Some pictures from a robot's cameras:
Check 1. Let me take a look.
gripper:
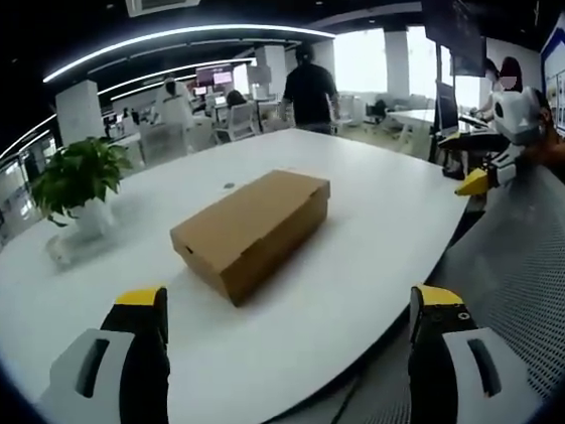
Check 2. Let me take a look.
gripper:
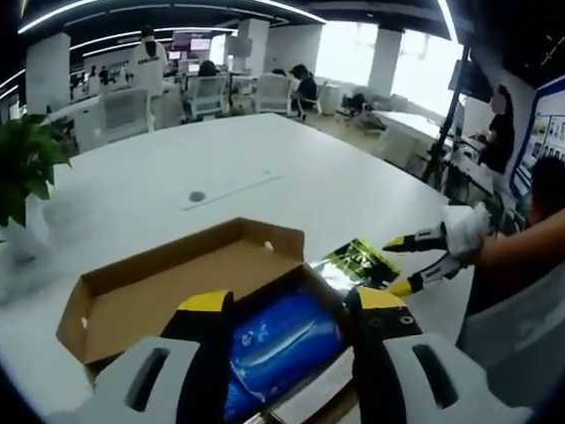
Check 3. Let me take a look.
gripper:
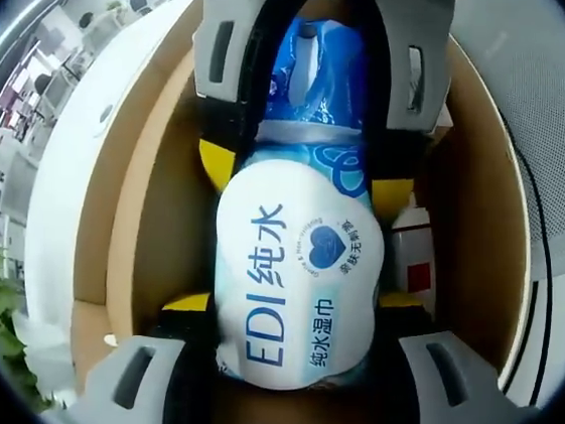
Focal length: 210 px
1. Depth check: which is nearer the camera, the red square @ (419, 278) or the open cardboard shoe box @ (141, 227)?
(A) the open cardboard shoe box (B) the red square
A
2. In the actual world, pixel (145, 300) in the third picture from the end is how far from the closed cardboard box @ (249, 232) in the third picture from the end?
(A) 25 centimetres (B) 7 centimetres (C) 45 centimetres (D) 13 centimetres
A
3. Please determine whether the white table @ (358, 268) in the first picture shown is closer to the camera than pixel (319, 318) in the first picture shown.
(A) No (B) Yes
A
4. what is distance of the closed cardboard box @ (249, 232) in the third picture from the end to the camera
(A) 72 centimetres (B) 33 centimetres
B
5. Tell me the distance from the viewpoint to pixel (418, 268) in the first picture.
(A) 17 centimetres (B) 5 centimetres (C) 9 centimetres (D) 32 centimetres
D
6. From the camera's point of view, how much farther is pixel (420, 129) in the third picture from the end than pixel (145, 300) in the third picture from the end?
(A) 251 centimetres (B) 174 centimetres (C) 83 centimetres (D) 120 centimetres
B
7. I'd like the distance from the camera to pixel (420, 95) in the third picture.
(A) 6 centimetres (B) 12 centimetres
A
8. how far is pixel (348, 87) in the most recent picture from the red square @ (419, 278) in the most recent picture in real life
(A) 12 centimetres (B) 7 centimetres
A
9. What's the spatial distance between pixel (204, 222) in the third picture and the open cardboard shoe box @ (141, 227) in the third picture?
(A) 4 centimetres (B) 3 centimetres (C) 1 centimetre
A
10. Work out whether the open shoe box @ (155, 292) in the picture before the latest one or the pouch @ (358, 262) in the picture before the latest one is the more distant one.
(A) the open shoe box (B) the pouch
B
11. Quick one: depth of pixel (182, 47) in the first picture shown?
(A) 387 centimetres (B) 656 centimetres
A
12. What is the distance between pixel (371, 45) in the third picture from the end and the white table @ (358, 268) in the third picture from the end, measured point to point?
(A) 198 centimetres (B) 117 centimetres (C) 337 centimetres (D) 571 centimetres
D
